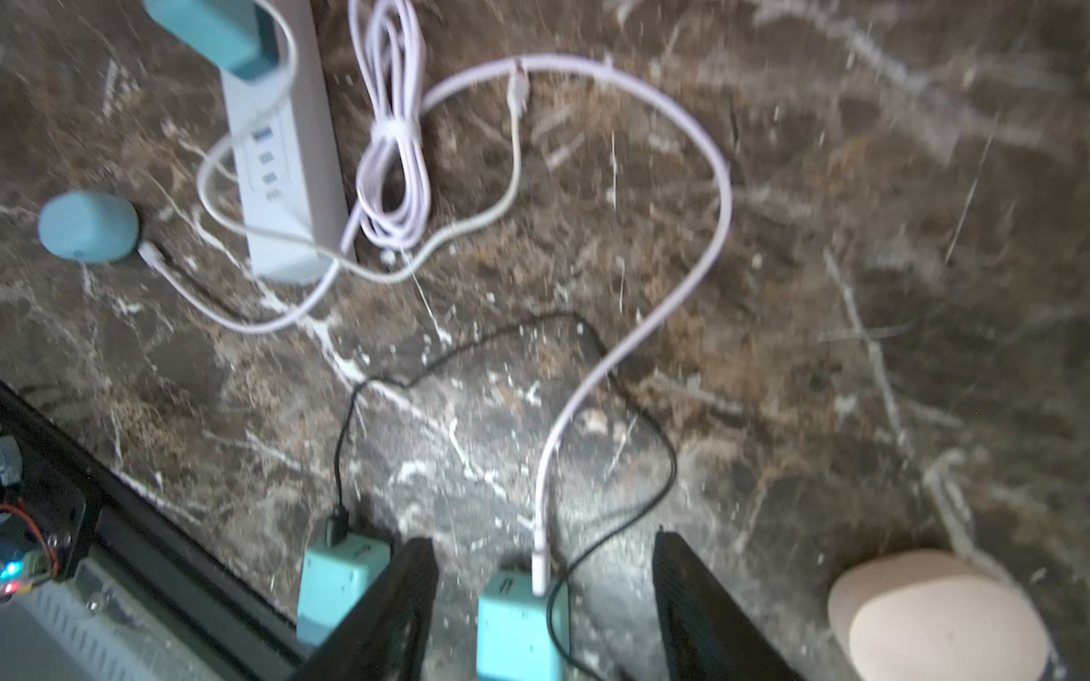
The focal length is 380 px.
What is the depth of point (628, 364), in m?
0.187
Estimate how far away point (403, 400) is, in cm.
21.9
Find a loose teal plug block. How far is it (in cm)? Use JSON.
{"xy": [518, 627], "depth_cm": 17.3}
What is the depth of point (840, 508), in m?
0.164
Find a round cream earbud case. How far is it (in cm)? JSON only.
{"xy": [937, 613], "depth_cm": 13.5}
